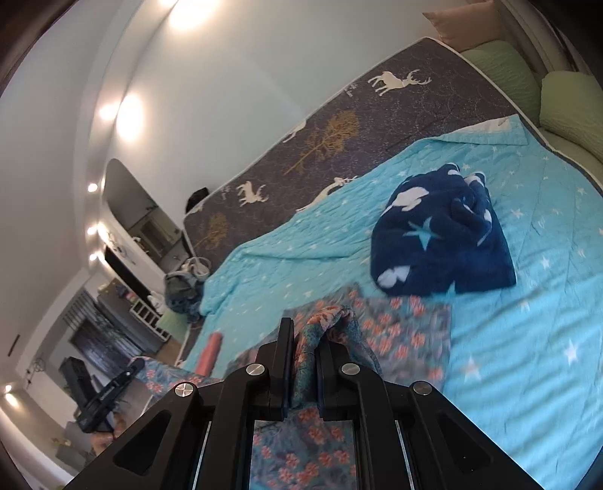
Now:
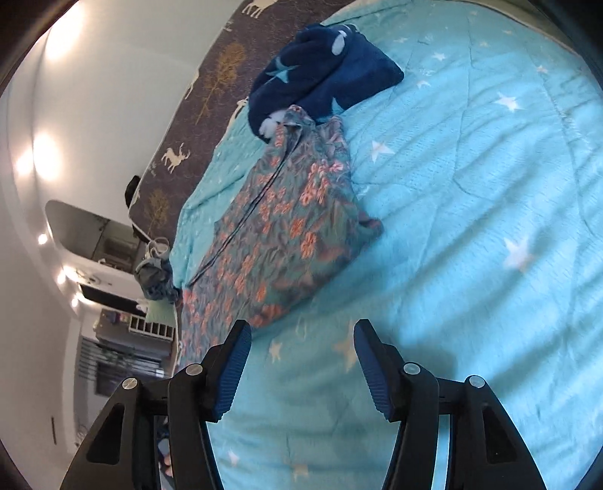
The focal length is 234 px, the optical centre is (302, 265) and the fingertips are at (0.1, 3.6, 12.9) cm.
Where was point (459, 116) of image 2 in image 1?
[535, 360]
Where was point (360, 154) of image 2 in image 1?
[456, 362]
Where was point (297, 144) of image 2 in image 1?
[409, 315]
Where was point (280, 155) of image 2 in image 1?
[392, 316]
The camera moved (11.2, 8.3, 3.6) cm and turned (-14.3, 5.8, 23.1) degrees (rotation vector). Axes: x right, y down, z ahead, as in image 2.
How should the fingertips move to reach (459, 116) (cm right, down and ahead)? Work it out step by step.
In image 1: (535, 360)
Lens distortion: too large to triangulate
Depth ≈ 12.4 cm
Right of the camera ≈ 12.4 cm
Down from the camera ≈ -11.8 cm
Offset = (right, down, depth) − fingertips = (12.4, -11.8, 12.4) − (0.1, 3.6, 12.9) = (12.3, -15.4, -0.5) cm
If I closed now, would that point be between the fingertips? no
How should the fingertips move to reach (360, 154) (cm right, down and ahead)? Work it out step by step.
In image 1: (456, 362)
Lens distortion: too large to triangulate
Depth ≈ 18.5 cm
Right of the camera ≈ 5.0 cm
Down from the camera ≈ -9.8 cm
Offset = (right, down, depth) − fingertips = (5.0, -9.8, 18.5) − (0.1, 3.6, 12.9) = (4.9, -13.4, 5.6) cm
If I closed now, would that point be between the fingertips? no
